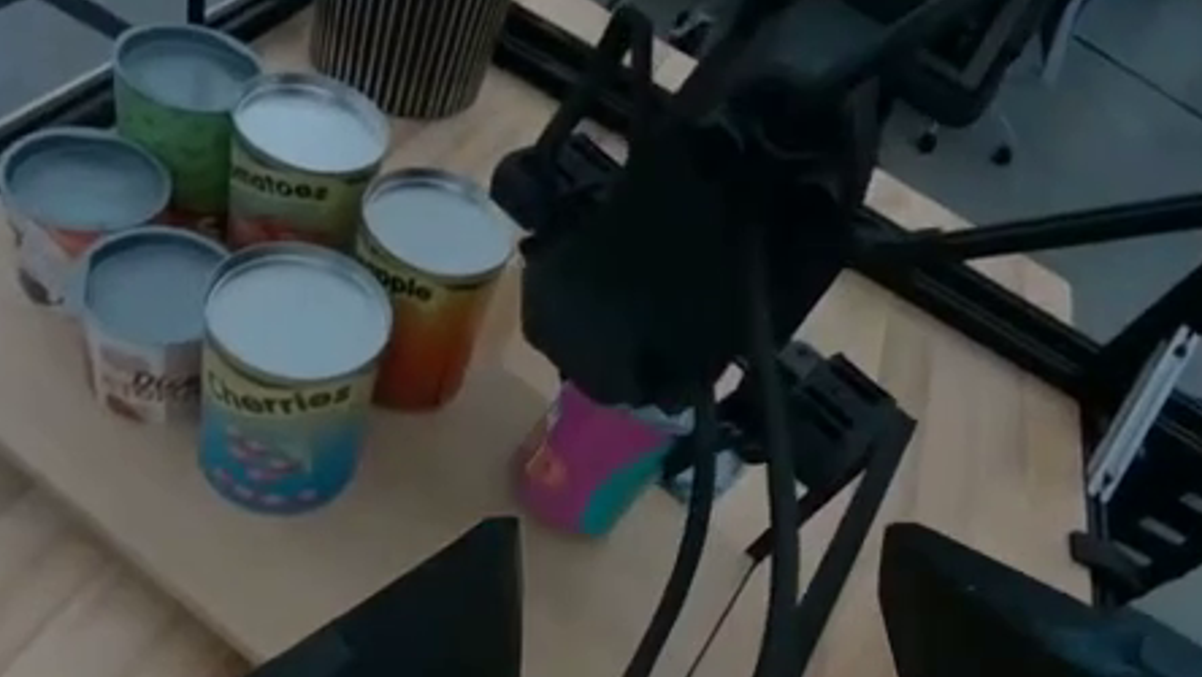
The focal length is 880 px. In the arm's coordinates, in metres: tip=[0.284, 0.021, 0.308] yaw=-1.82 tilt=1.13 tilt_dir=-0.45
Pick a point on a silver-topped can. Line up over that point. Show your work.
Silver-topped can: pixel (312, 128)
Where the gripper would land: below the image
Offset right in the image: about -0.104 m
Offset up in the image: about 0.294 m
Image right, in the arm's axes = (cos(yaw), sin(yaw)) = (cos(-1.82), sin(-1.82)) = (-0.247, -0.969)
Image up, in the arm's axes = (-sin(yaw), cos(yaw)) = (0.969, -0.247)
Move = offset right * image right + offset up * image up = -0.104 * (-0.247, -0.969) + 0.294 * (0.969, -0.247) = (0.311, 0.028) m
New position = tip + move = (0.284, 0.021) + (0.311, 0.028) = (0.595, 0.049) m
Distance to move = sqrt(0.311^2 + 0.028^2) = 0.312 m
Lined up already (within 0.02 m)? 0.312 >= 0.02, so no
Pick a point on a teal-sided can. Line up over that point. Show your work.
Teal-sided can: pixel (299, 312)
Where the gripper would land: below the image
Offset right in the image: about -0.081 m
Offset up in the image: about 0.190 m
Image right, in the arm's axes = (cos(yaw), sin(yaw)) = (cos(-1.82), sin(-1.82)) = (-0.247, -0.969)
Image up, in the arm's axes = (-sin(yaw), cos(yaw)) = (0.969, -0.247)
Move = offset right * image right + offset up * image up = -0.081 * (-0.247, -0.969) + 0.190 * (0.969, -0.247) = (0.204, 0.032) m
New position = tip + move = (0.284, 0.021) + (0.204, 0.032) = (0.488, 0.053) m
Distance to move = sqrt(0.204^2 + 0.032^2) = 0.206 m
Lined up already (within 0.02 m)? 0.206 >= 0.02, so no
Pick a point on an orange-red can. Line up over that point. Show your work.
Orange-red can: pixel (437, 234)
Where the gripper would land: below the image
Offset right in the image: about -0.041 m
Offset up in the image: about 0.254 m
Image right, in the arm's axes = (cos(yaw), sin(yaw)) = (cos(-1.82), sin(-1.82)) = (-0.247, -0.969)
Image up, in the arm's axes = (-sin(yaw), cos(yaw)) = (0.969, -0.247)
Move = offset right * image right + offset up * image up = -0.041 * (-0.247, -0.969) + 0.254 * (0.969, -0.247) = (0.256, -0.023) m
New position = tip + move = (0.284, 0.021) + (0.256, -0.023) = (0.540, -0.002) m
Distance to move = sqrt(0.256^2 + (-0.023)^2) = 0.257 m
Lined up already (within 0.02 m)? 0.257 >= 0.02, so no
